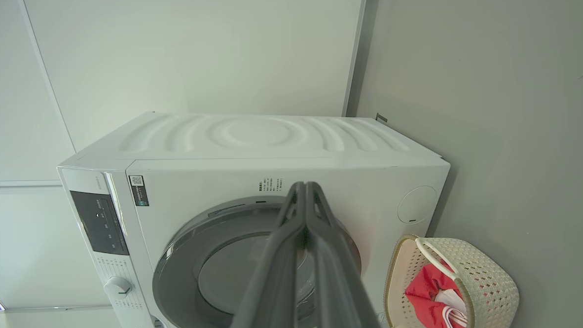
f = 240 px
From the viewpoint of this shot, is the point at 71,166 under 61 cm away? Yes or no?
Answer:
yes
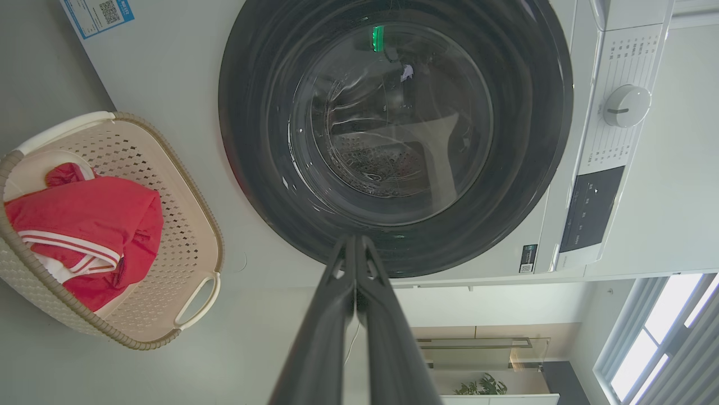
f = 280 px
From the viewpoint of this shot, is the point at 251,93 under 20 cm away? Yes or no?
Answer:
no
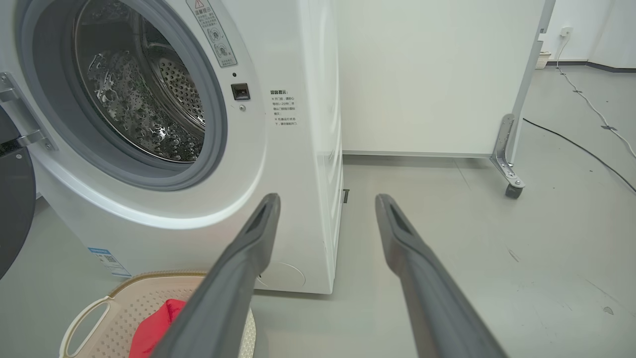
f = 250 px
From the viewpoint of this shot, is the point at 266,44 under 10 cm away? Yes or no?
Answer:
no
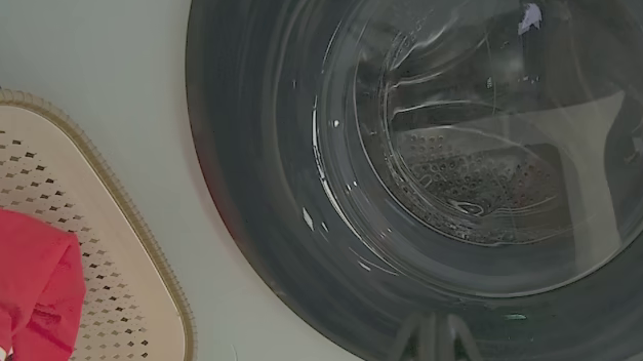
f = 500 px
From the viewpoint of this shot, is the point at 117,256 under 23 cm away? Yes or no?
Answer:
no
